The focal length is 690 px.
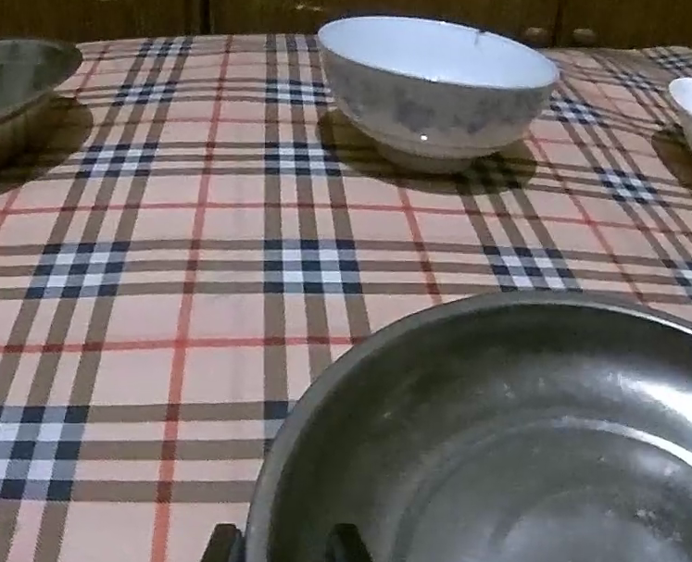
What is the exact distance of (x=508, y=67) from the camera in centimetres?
37.8

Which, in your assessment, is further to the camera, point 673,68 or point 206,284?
point 673,68

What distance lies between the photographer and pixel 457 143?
12.81 inches

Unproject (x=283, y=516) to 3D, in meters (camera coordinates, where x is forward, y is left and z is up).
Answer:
(0.155, 0.014, -0.055)

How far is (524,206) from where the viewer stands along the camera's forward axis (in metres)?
0.349

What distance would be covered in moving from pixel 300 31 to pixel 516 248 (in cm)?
46.0

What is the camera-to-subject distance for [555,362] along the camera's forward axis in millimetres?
223

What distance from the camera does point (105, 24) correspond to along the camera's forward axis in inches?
26.27

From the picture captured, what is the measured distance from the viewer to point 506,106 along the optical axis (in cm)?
30.9

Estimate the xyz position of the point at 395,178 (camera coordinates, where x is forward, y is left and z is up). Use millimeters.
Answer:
(357, -26, 53)

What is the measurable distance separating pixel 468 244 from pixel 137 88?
258mm

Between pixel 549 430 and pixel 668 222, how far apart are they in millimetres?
203

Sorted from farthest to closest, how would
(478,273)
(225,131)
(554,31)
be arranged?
(554,31) > (225,131) > (478,273)

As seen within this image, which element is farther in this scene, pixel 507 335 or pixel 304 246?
pixel 304 246

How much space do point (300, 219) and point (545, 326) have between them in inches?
5.25

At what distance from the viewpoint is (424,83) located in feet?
0.980

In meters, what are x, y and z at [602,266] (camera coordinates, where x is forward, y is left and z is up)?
(0.309, -0.120, 0.010)

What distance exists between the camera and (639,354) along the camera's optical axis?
224 mm

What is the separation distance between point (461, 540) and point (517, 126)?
213 mm

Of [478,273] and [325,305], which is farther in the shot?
[478,273]

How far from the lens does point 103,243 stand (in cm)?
29.1

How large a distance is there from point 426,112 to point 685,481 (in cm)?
19.2

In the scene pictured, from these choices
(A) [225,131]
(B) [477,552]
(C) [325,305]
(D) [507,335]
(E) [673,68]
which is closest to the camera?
(B) [477,552]
